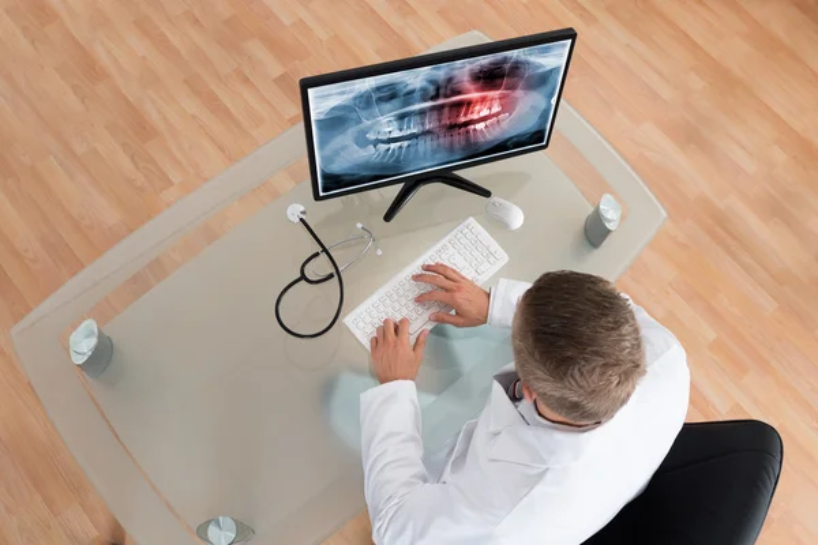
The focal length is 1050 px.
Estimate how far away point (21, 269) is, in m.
2.79
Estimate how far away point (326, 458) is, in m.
2.00
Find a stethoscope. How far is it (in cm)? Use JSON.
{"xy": [318, 277], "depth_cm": 213.3}
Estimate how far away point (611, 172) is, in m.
2.31
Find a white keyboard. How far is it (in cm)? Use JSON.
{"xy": [405, 289], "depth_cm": 209.7}
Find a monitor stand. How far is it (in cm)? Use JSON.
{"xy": [431, 180], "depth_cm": 218.5}
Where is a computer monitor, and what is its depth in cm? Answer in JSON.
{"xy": [434, 116], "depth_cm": 198.1}
